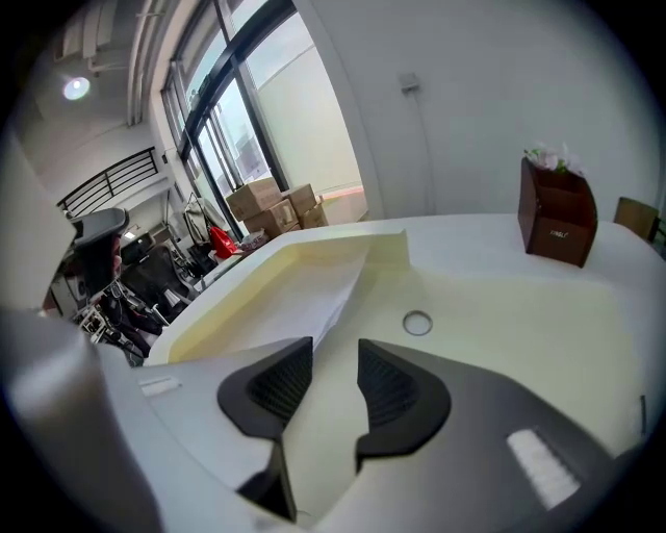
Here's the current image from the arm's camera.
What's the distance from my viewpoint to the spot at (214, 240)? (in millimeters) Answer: 2194
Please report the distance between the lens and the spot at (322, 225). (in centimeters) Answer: 125.4
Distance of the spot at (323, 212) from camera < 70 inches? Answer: yes
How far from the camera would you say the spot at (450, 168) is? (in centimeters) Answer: 59.4
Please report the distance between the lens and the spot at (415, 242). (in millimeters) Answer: 272
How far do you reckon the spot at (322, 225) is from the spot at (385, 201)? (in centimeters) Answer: 56.3
